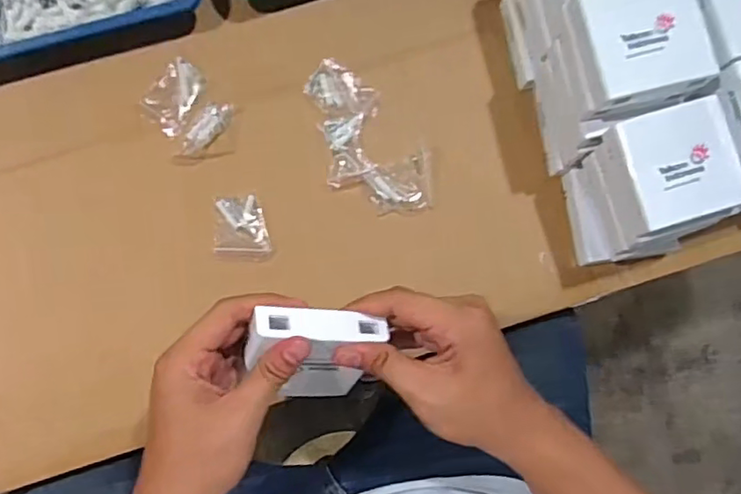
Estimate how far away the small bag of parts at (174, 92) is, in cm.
53.3
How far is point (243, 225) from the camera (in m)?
0.521
